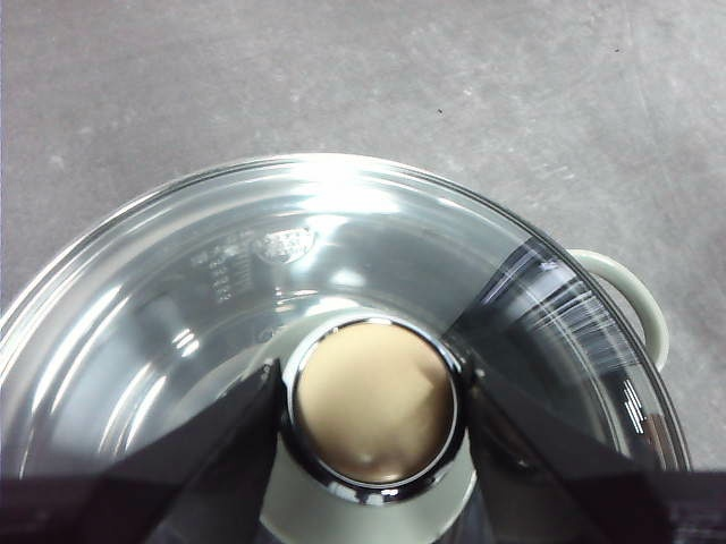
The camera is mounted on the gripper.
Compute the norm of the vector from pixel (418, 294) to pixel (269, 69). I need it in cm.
It's about 28.7 cm.
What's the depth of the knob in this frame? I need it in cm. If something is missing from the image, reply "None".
The camera is 11.8 cm from the knob.
